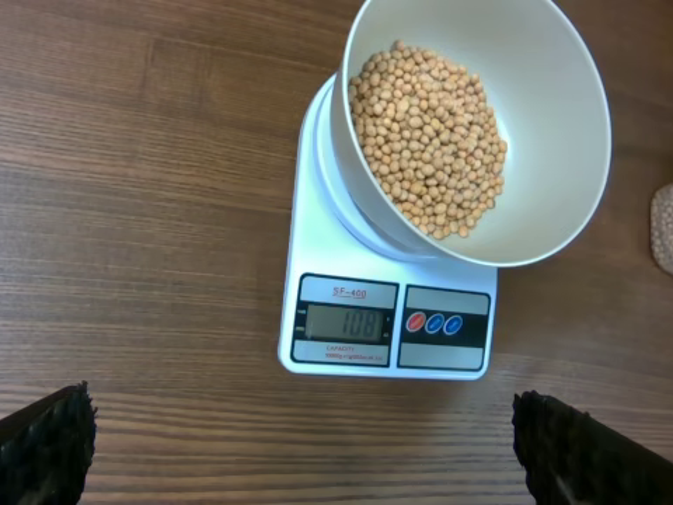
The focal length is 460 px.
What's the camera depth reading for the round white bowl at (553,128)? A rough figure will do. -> About 30 centimetres
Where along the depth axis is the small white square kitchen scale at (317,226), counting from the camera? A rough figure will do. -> About 28 centimetres
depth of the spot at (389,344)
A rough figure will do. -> About 30 centimetres
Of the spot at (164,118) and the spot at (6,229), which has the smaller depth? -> The spot at (6,229)
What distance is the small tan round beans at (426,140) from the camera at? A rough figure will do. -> About 28 centimetres
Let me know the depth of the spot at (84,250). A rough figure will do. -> About 26 centimetres
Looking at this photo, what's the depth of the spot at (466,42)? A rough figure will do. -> About 30 centimetres
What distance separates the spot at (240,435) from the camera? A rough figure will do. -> About 28 centimetres
